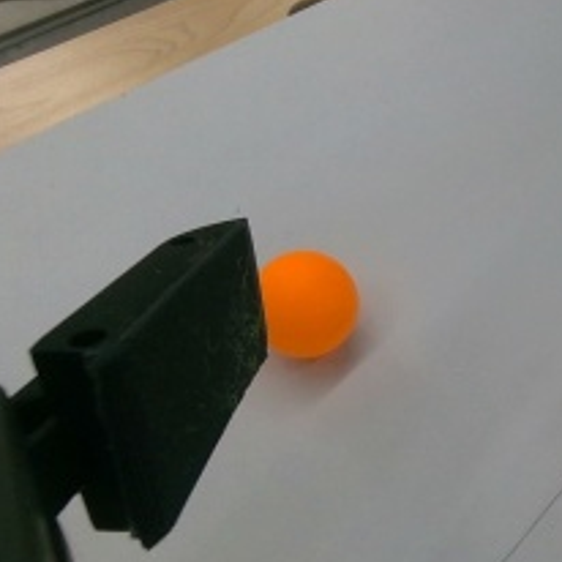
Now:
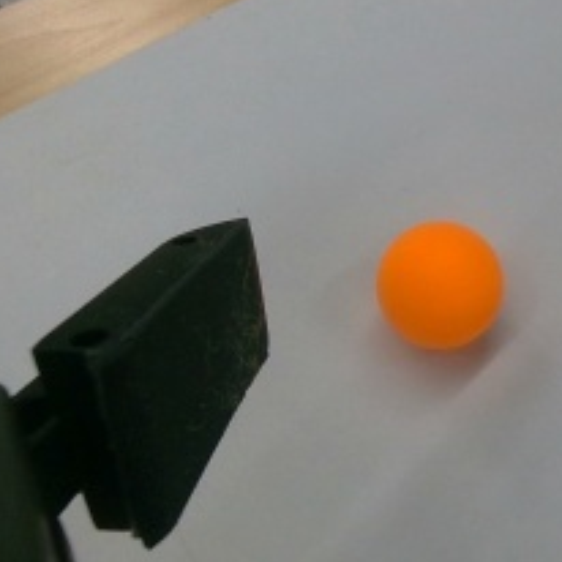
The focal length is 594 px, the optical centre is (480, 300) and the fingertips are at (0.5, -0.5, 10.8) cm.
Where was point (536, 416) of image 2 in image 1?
[391, 411]
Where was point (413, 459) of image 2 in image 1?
[281, 453]
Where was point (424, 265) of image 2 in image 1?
[284, 286]
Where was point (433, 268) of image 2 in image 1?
[292, 287]
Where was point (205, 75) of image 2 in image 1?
[117, 142]
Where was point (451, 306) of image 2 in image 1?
[312, 321]
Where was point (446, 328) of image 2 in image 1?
[309, 340]
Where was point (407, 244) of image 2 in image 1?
[273, 270]
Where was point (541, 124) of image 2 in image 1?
[409, 174]
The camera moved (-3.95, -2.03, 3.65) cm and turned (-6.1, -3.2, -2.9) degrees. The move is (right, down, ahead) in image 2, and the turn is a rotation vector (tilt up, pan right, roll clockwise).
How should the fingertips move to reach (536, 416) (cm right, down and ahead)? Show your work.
Same point in image 1: (391, 411)
Lens distortion: small
Corrected for the turn = (391, 411) rotated by (6.1, 3.2, 2.9) degrees = (422, 342)
Parallax in x = 422 − 536 = -114 px
Pixels from centre = 422 − 480 = -58 px
Depth = (focal length × move right − pixels from centre × move ahead) ÷ parallax = (594 × (-3.95) − (-58) × 3.65) ÷ (-114) = (-2346.3 − (-211.7)) ÷ (-114) = -2134.6 ÷ (-114) = 18.7 cm
Right of the camera = (x − centre x) × depth ÷ focal length = (536 − 480) × 18.7 ÷ 594 = 1.8 cm
Down from the camera = (y − centre y) × depth ÷ focal length = (416 − 300) × 18.7 ÷ 594 = 3.7 cm
From the fingertips = (right, down, depth) − fingertips = (1.8, 3.7, 18.7) − (0.5, -0.5, 10.8) = (1.3, 4.2, 7.9) cm
Between the fingers? no
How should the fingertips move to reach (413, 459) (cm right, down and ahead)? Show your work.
Same point in image 1: (281, 453)
Lens distortion: small
Corrected for the turn = (281, 453) rotated by (6.1, 3.2, 2.9) degrees = (315, 376)
Parallax in x = 315 − 413 = -98 px
Pixels from centre = 315 − 480 = -165 px
Depth = (focal length × move right − pixels from centre × move ahead) ÷ parallax = (594 × (-3.95) − (-165) × 3.65) ÷ (-98) = (-2346.3 − (-602.25)) ÷ (-98) = -1744.05 ÷ (-98) = 17.8 cm
Right of the camera = (x − centre x) × depth ÷ focal length = (413 − 480) × 17.8 ÷ 594 = -2.0 cm
Down from the camera = (y − centre y) × depth ÷ focal length = (459 − 300) × 17.8 ÷ 594 = 4.8 cm
From the fingertips = (right, down, depth) − fingertips = (-2.0, 4.8, 17.8) − (0.5, -0.5, 10.8) = (-2.5, 5.3, 7.0) cm
Between the fingers? no
